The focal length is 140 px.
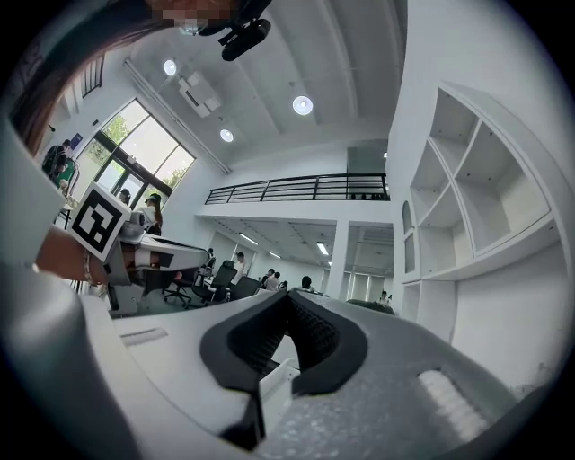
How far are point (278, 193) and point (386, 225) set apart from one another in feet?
8.508

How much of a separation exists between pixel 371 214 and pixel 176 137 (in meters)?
6.592

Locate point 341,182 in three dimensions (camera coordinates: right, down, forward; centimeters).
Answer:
(122.2, -96.0, 292.0)

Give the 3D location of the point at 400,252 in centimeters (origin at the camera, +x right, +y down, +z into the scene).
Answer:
(147.3, 37.6, 147.1)

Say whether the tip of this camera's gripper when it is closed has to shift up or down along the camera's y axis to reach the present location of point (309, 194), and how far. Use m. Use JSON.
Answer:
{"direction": "up", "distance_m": 0.750}

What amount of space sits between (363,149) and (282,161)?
2.757 metres

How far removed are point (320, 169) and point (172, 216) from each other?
5.178 m

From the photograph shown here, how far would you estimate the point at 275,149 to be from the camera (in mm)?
4455

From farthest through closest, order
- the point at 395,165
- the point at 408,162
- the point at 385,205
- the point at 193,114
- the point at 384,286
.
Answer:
the point at 384,286 > the point at 193,114 > the point at 385,205 > the point at 395,165 > the point at 408,162

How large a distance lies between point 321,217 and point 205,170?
16.848ft

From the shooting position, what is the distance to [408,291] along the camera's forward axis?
2.223 ft

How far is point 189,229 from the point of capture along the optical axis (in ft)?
14.685

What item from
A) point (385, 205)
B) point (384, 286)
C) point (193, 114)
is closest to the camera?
point (385, 205)

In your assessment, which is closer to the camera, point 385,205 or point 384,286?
point 385,205

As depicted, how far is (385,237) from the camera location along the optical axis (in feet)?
9.041

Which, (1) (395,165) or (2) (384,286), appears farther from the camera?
(2) (384,286)

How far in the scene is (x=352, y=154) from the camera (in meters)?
4.124

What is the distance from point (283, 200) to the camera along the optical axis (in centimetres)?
308.5

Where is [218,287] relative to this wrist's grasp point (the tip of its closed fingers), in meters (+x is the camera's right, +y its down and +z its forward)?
(-1.188, 1.033, 1.932)

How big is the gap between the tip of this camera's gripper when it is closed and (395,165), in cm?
253.2

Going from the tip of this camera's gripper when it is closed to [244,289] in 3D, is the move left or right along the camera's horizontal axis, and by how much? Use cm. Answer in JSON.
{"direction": "left", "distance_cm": 71.4}

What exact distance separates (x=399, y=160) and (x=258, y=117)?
4.594 meters

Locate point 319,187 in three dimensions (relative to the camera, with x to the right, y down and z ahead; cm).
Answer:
(72.0, -87.4, 306.8)

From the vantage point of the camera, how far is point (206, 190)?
16.291 ft

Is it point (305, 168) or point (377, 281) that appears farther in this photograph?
point (377, 281)

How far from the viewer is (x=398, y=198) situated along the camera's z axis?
166.9 centimetres

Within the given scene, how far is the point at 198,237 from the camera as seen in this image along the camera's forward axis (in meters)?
4.804
